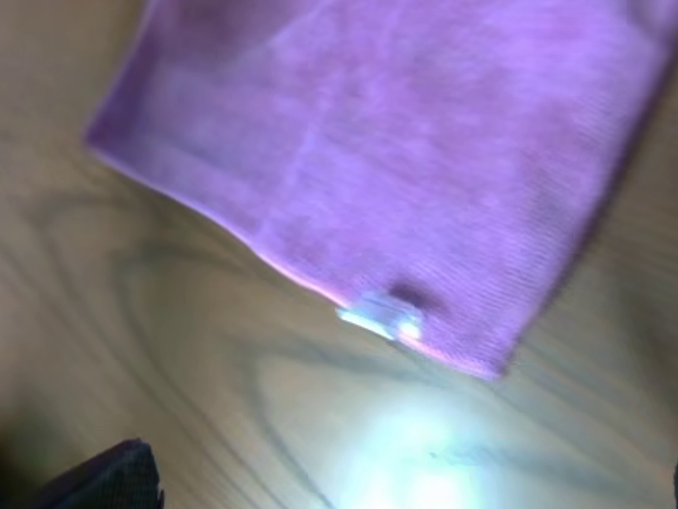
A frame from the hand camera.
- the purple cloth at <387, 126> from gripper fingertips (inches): 6.8
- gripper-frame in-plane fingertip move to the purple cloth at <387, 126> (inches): 0.4 left; 1.4 up
